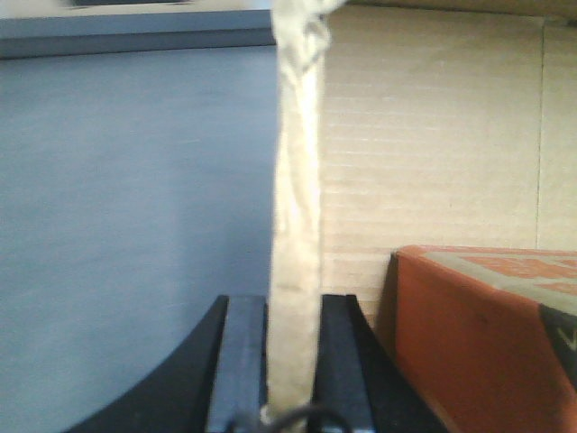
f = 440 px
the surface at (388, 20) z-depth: 25.6 cm
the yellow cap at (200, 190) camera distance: Not in the image
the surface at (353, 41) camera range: 25.3 cm
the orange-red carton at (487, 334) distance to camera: 13.1 cm
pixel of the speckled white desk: Not in frame
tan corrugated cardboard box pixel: (434, 135)
